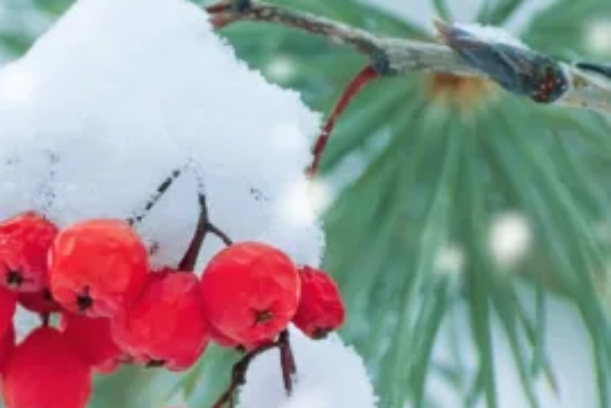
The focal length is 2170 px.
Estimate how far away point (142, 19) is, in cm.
20.2
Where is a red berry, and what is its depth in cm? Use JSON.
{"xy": [251, 292], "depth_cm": 18.5}
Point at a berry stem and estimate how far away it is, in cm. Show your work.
Position in the image: (338, 112)
Opposite edges: (306, 176), (370, 64)
Size in pixels = √((370 − 306)² + (176 − 64)²) = 129 px
Physical size ≈ 1.2 cm
Distance from the camera = focal length × physical size / size in pixels = 2170 × 1.2 / 129 = 20.2 cm
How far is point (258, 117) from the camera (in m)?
0.20
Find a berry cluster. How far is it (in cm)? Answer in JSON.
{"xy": [80, 304], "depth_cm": 18.6}
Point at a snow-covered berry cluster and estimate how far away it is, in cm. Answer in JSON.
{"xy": [163, 279], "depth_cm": 19.1}
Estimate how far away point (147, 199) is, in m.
0.20
